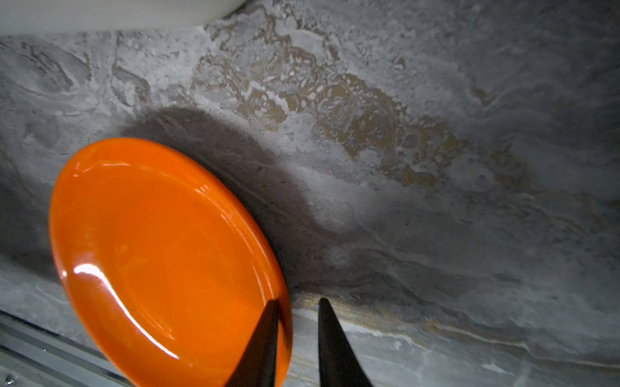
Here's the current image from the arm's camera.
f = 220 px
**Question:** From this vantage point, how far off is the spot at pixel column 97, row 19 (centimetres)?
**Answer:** 11.3

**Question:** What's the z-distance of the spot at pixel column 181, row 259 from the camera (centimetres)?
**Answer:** 12.6

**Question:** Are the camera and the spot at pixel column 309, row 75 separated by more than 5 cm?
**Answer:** yes

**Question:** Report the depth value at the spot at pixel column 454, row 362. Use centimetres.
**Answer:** 10.5

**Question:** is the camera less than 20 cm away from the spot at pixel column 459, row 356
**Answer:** yes

